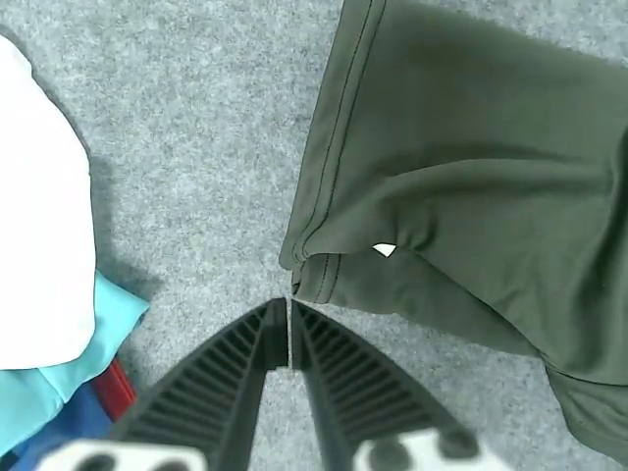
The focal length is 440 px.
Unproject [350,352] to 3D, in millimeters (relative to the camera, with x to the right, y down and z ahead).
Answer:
(9, 28, 107)

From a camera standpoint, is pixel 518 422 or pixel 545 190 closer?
pixel 545 190

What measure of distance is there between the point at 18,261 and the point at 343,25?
7.83 inches

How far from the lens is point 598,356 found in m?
0.233

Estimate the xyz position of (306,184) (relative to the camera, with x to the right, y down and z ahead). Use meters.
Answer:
(-0.003, -0.028, 0.237)

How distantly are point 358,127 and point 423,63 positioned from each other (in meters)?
0.046

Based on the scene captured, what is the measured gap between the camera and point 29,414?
0.196 m

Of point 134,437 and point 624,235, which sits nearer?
point 134,437

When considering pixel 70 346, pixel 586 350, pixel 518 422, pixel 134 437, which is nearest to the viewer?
pixel 134 437

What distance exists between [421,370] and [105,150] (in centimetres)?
21.1

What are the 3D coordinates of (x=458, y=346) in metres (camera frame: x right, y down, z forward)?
(0.083, 0.063, 0.252)

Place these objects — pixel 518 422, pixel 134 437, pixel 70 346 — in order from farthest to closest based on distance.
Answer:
pixel 518 422 → pixel 70 346 → pixel 134 437

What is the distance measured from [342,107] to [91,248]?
14.7 cm

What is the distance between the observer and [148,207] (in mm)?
238

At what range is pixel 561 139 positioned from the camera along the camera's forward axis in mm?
215

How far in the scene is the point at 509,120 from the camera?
8.52 inches

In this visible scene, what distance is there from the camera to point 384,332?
0.820 ft

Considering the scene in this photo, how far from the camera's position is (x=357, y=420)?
0.086 metres

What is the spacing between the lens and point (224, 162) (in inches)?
9.31

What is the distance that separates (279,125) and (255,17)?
0.180ft

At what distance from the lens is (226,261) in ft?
0.795

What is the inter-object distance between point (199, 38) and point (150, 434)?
203 millimetres
